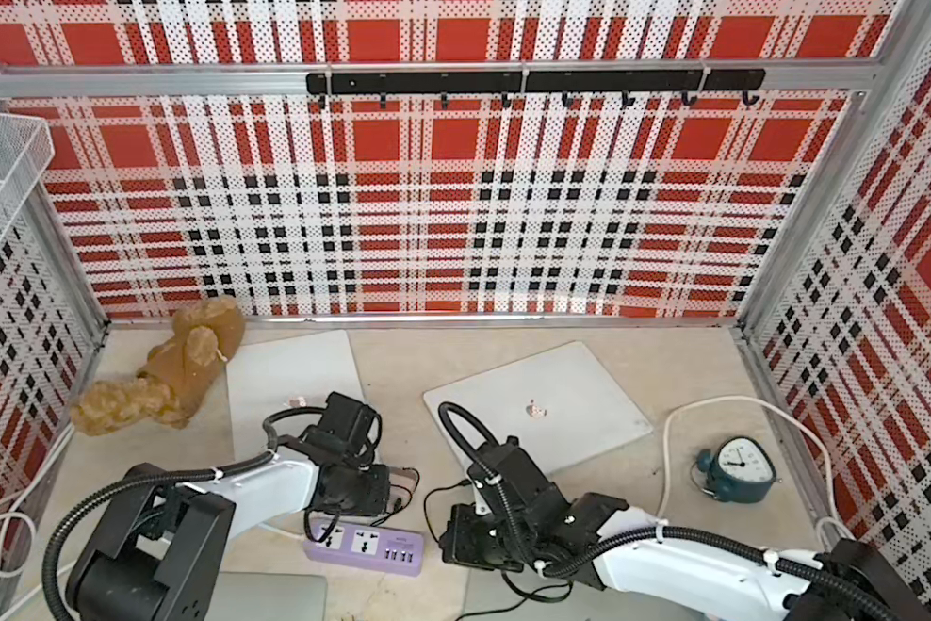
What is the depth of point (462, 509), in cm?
78.7
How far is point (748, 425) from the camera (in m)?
1.092
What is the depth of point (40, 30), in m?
0.877
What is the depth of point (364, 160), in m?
1.044
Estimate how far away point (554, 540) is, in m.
0.637
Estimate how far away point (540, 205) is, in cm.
111.3
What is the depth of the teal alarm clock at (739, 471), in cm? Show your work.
Edge pixels: (707, 487), (771, 455)
True size ≈ 10.2 cm
Size in pixels = √((771 − 707)² + (487 − 455)²) = 72 px
Focal length ≈ 690 px
Distance from the camera = focal length × true size / size in pixels = 690 × 10.2 / 72 = 97.7 cm
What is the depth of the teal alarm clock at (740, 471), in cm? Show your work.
Edge pixels: (724, 440), (755, 502)
True size ≈ 9.7 cm
Size in pixels = √((755 − 724)² + (502 − 440)²) = 69 px
Distance from the camera = focal length × true size / size in pixels = 690 × 9.7 / 69 = 97.0 cm
